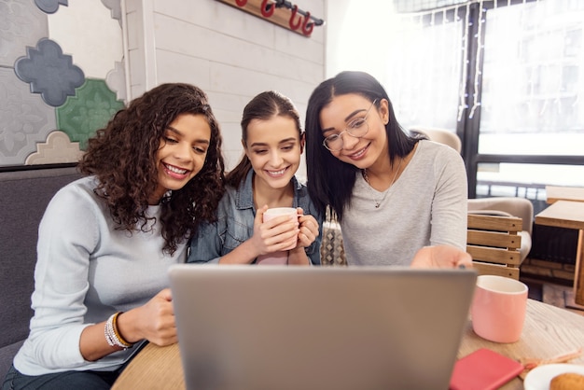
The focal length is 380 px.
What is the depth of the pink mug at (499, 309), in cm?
70.0
